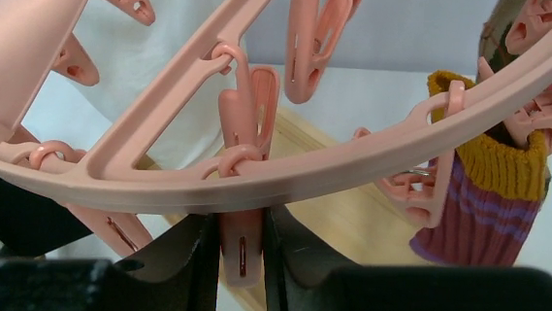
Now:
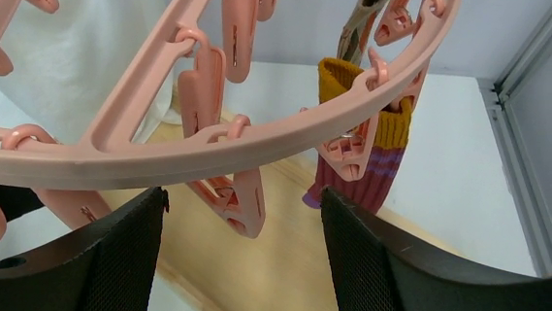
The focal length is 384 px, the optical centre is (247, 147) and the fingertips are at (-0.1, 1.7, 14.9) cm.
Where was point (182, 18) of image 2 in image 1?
[224, 31]
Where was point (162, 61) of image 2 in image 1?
[187, 80]
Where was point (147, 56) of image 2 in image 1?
[171, 75]
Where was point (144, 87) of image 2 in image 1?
[160, 110]
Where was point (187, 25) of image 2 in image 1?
[227, 39]
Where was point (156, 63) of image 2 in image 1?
[180, 82]
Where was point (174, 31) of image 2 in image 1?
[213, 45]
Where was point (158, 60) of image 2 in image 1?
[183, 79]
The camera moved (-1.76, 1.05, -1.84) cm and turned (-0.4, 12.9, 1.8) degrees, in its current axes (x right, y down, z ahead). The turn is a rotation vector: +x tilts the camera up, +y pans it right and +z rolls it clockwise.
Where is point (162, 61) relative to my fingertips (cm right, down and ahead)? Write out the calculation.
In image 1: (187, 80)
Lens distortion: small
Corrected for the turn = (187, 80) rotated by (0.4, -12.9, -1.8) degrees = (91, 76)
Shift in x = 91 - 162 = -71 px
Pixels from centre = 91 - 247 = -156 px
Depth = (focal length · move right - pixels from centre · move ahead) / shift = (384 · (-1.76) - (-156) · (-1.84)) / (-71) = (-675.84 - 287.04) / (-71) = -962.88 / (-71) = 13.6 cm
Right of the camera = (x - centre x) · depth / focal length = (162 - 247) · 13.6 / 384 = -3.0 cm
Down from the camera = (y - centre y) · depth / focal length = (61 - 147) · 13.6 / 384 = -3.0 cm
Offset = (right, down, depth) - fingertips = (-3.0, -3.0, 13.6) - (-0.1, 1.7, 14.9) = (-2.9, -4.7, -1.3) cm
Would closing now pinch that exact spot? no
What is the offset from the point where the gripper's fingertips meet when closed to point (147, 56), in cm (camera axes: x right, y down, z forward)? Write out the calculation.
In image 1: (171, 75)
Lens distortion: small
Corrected for the turn = (171, 75) rotated by (0.4, -12.9, -1.8) degrees = (73, 71)
Shift in x = 73 - 147 = -74 px
Pixels from centre = 73 - 247 = -174 px
Depth = (focal length · move right - pixels from centre · move ahead) / shift = (384 · (-1.76) - (-174) · (-1.84)) / (-74) = (-675.84 - 320.16) / (-74) = -996 / (-74) = 13.5 cm
Right of the camera = (x - centre x) · depth / focal length = (147 - 247) · 13.5 / 384 = -3.5 cm
Down from the camera = (y - centre y) · depth / focal length = (56 - 147) · 13.5 / 384 = -3.2 cm
Offset = (right, down, depth) - fingertips = (-3.5, -3.2, 13.5) - (-0.1, 1.7, 14.9) = (-3.4, -4.9, -1.4) cm
Would closing now pinch that exact spot? no
